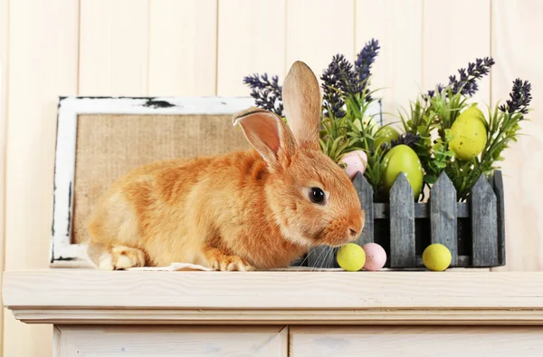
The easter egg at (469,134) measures 3.9 cm across.
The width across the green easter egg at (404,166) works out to 4.6 cm.
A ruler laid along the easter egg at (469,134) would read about 5.9 cm.
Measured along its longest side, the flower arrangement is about 28.1 cm.
